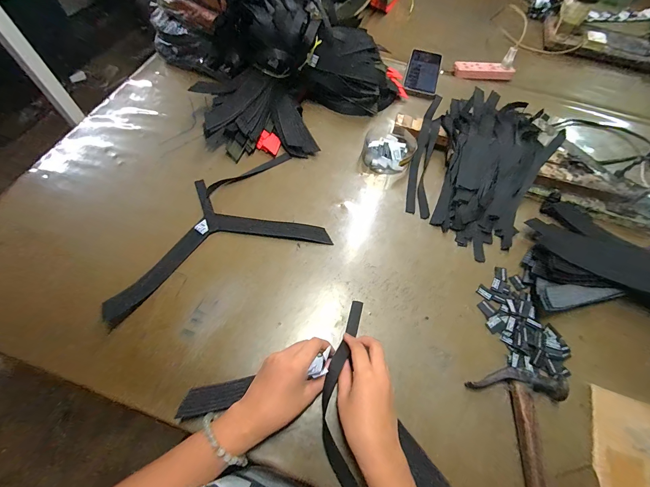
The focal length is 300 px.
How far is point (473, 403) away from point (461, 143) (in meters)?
0.426

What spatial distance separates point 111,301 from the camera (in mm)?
432

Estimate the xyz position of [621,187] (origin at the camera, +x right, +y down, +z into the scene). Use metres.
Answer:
(0.541, -0.102, 0.540)

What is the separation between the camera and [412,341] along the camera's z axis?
42.9 cm

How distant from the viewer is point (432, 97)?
690mm

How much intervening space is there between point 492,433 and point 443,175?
16.83 inches

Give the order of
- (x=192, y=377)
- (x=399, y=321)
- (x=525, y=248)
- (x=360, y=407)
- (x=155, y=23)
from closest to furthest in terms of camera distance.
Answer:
1. (x=360, y=407)
2. (x=192, y=377)
3. (x=399, y=321)
4. (x=525, y=248)
5. (x=155, y=23)

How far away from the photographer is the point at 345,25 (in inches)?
22.72

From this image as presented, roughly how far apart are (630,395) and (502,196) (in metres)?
0.337

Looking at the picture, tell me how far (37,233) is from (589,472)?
0.883 meters

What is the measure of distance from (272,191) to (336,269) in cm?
18.7

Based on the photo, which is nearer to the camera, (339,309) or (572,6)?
(339,309)

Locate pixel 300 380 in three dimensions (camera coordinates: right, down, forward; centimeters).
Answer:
(-2.8, 16.0, 34.5)

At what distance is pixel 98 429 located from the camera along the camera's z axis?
517 millimetres

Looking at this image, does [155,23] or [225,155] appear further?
[155,23]

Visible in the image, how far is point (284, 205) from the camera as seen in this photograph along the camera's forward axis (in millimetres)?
527

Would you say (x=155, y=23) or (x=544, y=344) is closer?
(x=544, y=344)

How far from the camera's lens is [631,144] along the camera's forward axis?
63.1cm

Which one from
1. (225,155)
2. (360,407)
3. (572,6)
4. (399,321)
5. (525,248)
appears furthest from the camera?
(572,6)

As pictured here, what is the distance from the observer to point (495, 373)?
0.403 metres

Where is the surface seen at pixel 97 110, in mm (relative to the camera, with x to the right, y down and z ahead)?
(-483, -284, 630)

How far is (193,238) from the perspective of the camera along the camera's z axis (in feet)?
1.590

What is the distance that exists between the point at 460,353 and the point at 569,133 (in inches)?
23.08
